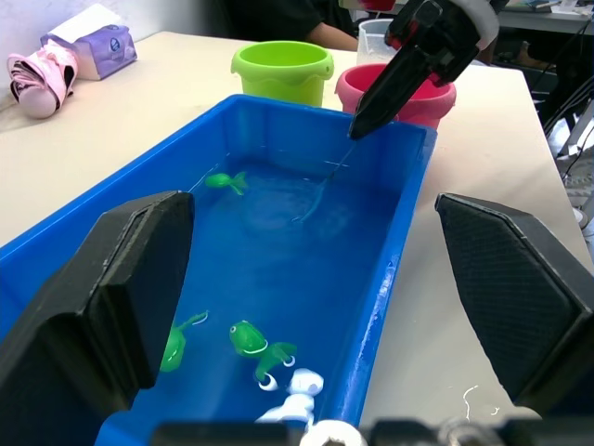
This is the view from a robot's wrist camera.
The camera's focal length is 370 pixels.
**The surface at 529,177 is how far from the camera? Give it in m.**
Approx. 0.386 meters

**Are the camera and the surface at 368,107 separated by more than 0.12 meters? Return a boolean.**
True

**Which is at a greater distance from the camera, the surface at 513,160 or the surface at 225,359?**
The surface at 513,160

**Okay, the surface at 280,174 versus the surface at 16,273: which one's closer to the camera?**
The surface at 16,273

**depth from camera for the surface at 222,321
Give it in m.**
Approx. 0.224 meters

**Work out how far the surface at 222,321 is from the surface at 513,160. Give it in m.**
Approx. 0.369 meters

